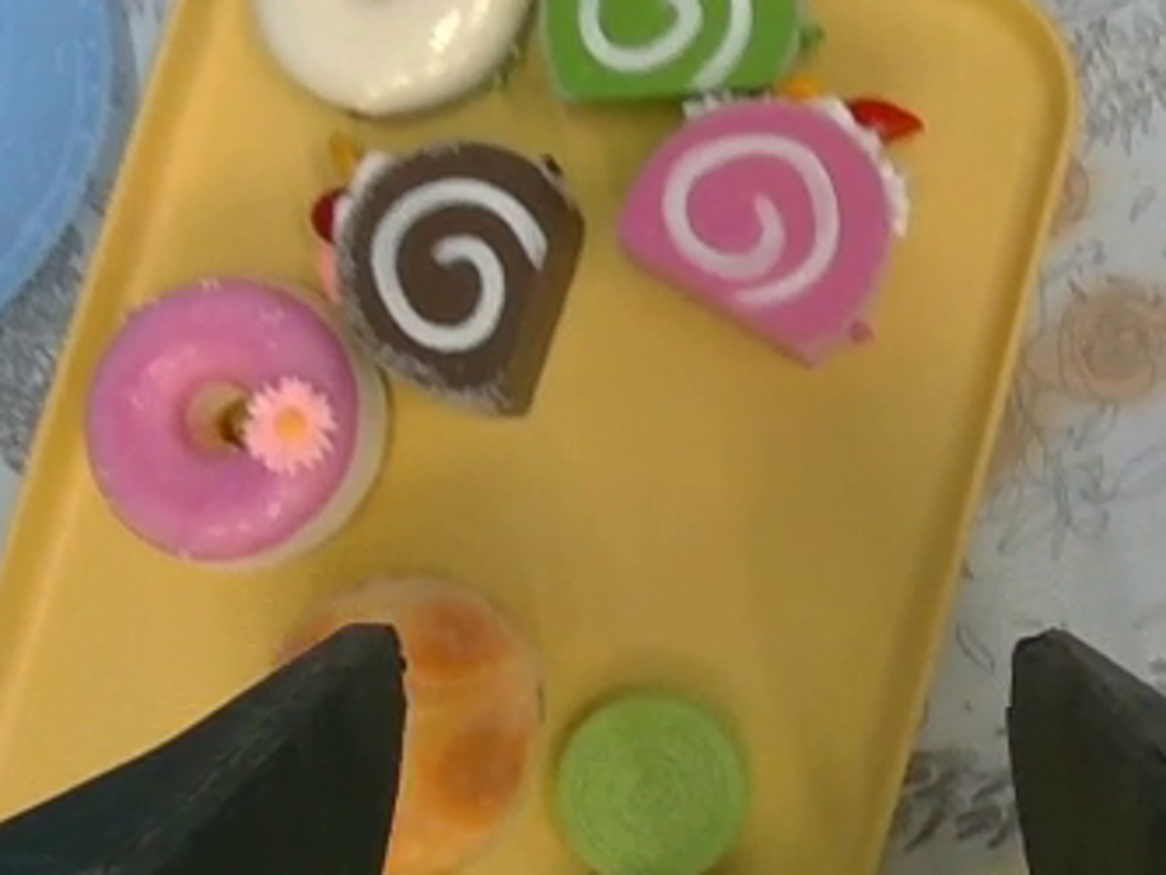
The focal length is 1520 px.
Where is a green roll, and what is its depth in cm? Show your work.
Location: (649, 782)
Opposite edges: (554, 789), (747, 789)
Apparent size = 747 − 554 = 193 px
Real size ≈ 4.4 cm
Depth = focal length × real size ÷ apparent size = 1520 × 4.4 ÷ 193 = 34.7 cm
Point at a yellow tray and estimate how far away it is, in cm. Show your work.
Location: (712, 519)
Opposite edges: (53, 388), (935, 653)
Apparent size = √((935 − 53)² + (653 − 388)²) = 921 px
Real size ≈ 22.2 cm
Depth = focal length × real size ÷ apparent size = 1520 × 22.2 ÷ 921 = 36.6 cm
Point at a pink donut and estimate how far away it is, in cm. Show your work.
Location: (218, 344)
Opposite edges: (85, 423), (386, 423)
Apparent size = 386 − 85 = 301 px
Real size ≈ 6.7 cm
Depth = focal length × real size ÷ apparent size = 1520 × 6.7 ÷ 301 = 33.8 cm
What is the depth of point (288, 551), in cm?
35.0
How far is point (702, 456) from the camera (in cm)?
36.2
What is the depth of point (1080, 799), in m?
0.119
